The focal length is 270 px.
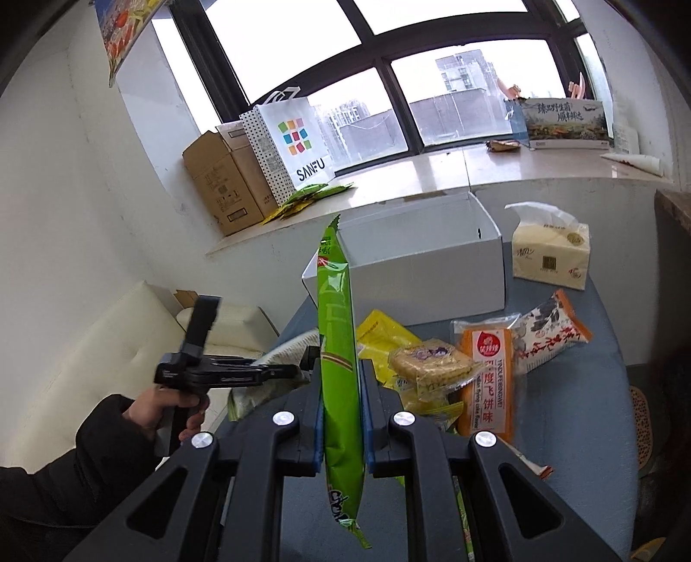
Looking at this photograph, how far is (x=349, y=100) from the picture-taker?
86.3 centimetres

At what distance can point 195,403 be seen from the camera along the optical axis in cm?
24.8

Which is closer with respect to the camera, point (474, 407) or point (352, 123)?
point (474, 407)

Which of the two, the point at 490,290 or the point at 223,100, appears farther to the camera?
the point at 223,100

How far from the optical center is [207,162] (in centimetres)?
76.0

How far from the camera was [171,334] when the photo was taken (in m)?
1.14

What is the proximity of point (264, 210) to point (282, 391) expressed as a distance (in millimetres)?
710

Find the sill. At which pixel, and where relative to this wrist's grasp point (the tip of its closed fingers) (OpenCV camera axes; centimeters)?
(432, 174), offset (22.6, -34.4, 44.6)

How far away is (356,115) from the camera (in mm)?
898

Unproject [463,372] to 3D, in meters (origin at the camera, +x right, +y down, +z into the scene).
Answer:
(0.108, 0.064, 0.211)

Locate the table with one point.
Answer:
(583, 433)

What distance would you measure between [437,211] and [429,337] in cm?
25.2

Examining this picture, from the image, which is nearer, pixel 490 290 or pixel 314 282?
pixel 490 290

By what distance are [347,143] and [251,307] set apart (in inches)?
31.07

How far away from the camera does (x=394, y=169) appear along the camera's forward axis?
2.571ft

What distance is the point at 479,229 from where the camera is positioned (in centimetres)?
43.1

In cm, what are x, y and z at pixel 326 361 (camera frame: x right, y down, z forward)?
(-0.5, 2.2, 9.0)

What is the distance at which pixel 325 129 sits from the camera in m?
0.98

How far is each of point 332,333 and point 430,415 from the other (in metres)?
0.16
